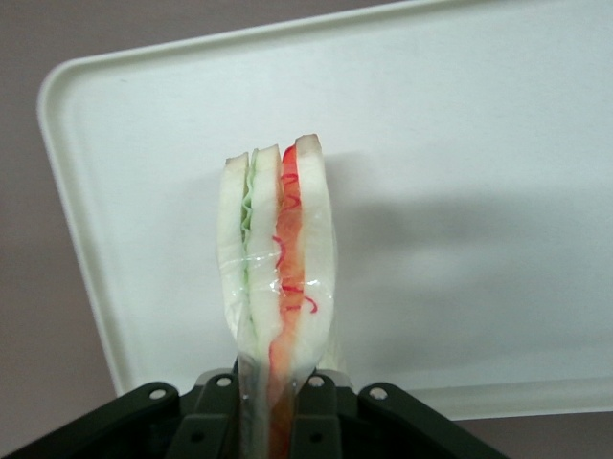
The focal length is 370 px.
Can you tell if point <511, 78> is more than 50 cm away from the camera? True or false?
False
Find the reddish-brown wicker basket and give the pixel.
Reddish-brown wicker basket not found
Camera-to-point <203, 60> range?
22.4 cm
Identify the one closer to the camera: point <208, 26> or the sandwich.
The sandwich
Tell me how far into the scene the tray at <479, 143> sits, measured from the camera.
22.2 cm
